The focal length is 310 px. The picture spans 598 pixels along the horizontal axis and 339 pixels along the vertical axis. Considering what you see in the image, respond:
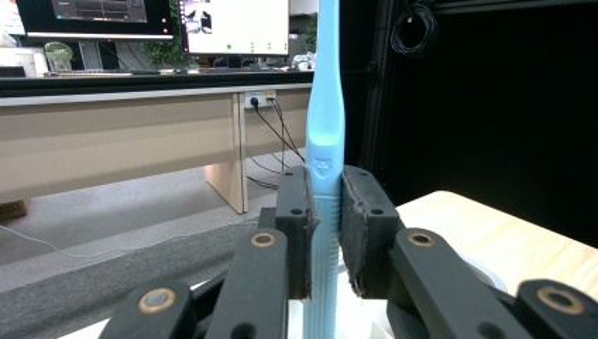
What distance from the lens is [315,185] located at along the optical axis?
10.3cm

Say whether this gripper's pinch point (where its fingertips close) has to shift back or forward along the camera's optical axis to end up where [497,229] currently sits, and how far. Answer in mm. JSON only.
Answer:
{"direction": "forward", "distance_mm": 326}

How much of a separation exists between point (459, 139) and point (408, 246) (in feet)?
3.95

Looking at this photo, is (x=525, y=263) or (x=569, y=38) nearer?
(x=525, y=263)

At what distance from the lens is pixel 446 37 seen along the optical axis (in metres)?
1.09

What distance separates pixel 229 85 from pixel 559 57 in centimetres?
99.2

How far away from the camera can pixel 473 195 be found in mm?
1124

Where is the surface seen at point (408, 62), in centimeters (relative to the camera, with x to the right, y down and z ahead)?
(43.6, -42.8, 121.9)

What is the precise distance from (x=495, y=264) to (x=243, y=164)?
1.34 metres

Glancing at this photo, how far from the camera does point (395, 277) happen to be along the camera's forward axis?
0.07 metres

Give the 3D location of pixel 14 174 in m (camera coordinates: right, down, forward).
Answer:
(-1.054, 0.017, 1.126)

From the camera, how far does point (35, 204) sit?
1.77 m

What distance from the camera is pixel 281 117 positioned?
5.137ft

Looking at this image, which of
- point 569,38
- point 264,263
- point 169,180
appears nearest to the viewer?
point 264,263

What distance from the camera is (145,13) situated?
152.4cm

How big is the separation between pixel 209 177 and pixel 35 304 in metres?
1.06

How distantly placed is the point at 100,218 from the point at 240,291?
1.93 metres

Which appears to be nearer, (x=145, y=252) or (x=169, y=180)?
(x=145, y=252)

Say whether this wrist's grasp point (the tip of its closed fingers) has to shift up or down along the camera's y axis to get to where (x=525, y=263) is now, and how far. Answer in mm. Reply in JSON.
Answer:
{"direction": "down", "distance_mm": 107}

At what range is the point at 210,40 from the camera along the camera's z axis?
160.2cm

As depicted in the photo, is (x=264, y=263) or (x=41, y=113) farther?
(x=41, y=113)

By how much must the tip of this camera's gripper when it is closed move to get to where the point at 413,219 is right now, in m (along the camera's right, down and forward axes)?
(0.164, 0.068, 0.349)

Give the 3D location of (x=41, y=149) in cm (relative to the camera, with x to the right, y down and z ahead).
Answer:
(-96.5, -7.8, 113.7)

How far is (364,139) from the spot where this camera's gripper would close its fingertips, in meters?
1.34

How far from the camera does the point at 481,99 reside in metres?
1.03

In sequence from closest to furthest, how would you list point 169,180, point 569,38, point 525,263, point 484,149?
1. point 525,263
2. point 569,38
3. point 484,149
4. point 169,180

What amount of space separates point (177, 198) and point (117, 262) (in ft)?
1.94
